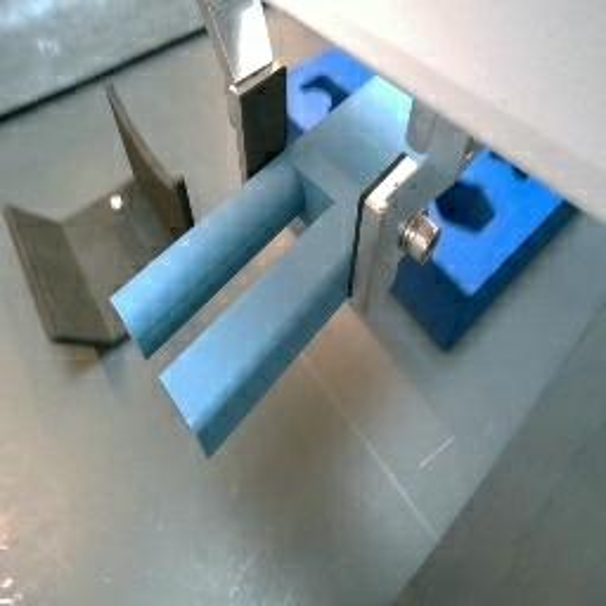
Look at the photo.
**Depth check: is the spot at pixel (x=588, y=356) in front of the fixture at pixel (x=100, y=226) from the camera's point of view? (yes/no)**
Yes.

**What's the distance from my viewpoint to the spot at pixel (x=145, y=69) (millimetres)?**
448 mm.

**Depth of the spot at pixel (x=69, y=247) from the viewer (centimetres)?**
30.2 cm.

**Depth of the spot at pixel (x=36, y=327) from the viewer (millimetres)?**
275 mm.

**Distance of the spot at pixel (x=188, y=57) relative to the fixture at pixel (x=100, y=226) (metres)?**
0.234 m.

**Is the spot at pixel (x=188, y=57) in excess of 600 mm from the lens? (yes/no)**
No.

